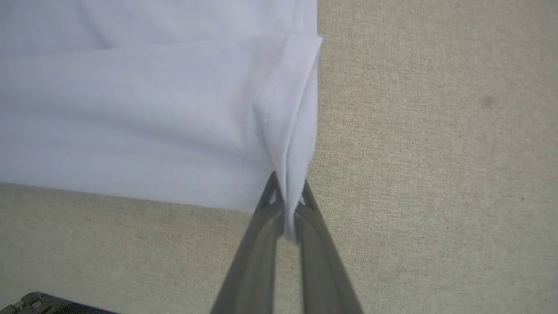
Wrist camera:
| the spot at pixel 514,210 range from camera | 164 mm |
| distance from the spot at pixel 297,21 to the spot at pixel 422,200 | 169 mm |
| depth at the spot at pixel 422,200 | 163 mm |
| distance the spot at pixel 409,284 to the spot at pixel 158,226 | 194 mm |
